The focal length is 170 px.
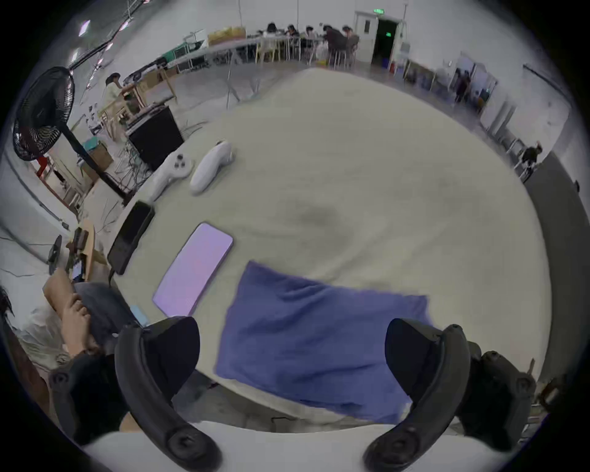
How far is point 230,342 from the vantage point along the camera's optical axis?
0.652 feet

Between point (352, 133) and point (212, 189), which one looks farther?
point (352, 133)

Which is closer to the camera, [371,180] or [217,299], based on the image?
[217,299]

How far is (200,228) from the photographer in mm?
271

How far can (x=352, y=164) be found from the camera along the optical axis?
348mm

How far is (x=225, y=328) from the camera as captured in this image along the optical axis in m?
0.208

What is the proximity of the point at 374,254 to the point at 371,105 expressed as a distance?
61.9 centimetres

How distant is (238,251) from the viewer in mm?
260

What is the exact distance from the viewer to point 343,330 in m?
0.201

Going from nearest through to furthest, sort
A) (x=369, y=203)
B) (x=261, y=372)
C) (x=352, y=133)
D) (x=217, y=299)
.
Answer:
1. (x=261, y=372)
2. (x=217, y=299)
3. (x=369, y=203)
4. (x=352, y=133)

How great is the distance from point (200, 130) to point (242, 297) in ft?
1.704

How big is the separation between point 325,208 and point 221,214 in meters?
0.184

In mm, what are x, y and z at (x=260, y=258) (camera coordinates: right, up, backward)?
(-51, -33, -256)

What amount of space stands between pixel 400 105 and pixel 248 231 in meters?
0.868

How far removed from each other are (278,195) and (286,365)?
26.9cm

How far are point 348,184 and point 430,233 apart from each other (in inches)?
7.57

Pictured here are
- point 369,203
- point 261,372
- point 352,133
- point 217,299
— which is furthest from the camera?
point 352,133

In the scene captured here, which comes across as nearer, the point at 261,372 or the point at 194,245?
the point at 261,372

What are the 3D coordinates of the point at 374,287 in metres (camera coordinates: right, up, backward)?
(0.118, -0.076, -0.237)

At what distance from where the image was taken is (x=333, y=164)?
345 millimetres

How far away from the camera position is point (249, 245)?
0.265 m

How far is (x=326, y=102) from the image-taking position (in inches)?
19.69

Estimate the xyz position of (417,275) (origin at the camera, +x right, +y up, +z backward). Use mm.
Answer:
(205, -65, -243)
